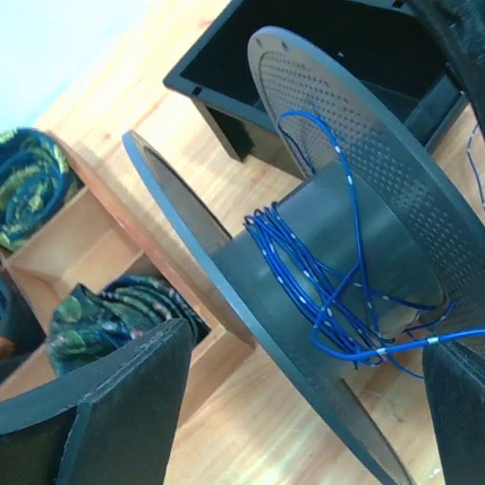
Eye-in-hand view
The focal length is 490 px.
If the gripper slid straight sideways into the spool, which side of the spool, as the camera sees it, would take the hit, right or left?
=> left
Does dragging the spool leftward take it away from the middle of the image?
=> no
